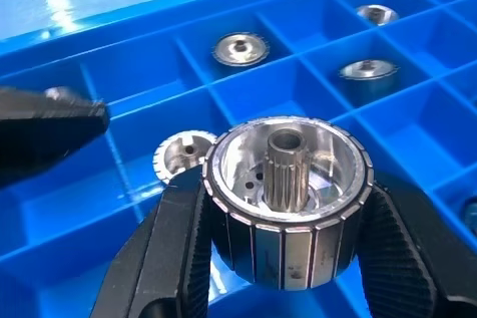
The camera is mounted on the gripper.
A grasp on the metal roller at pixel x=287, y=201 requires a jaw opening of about 3.1 cm.
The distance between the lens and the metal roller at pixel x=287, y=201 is 8.0 cm.
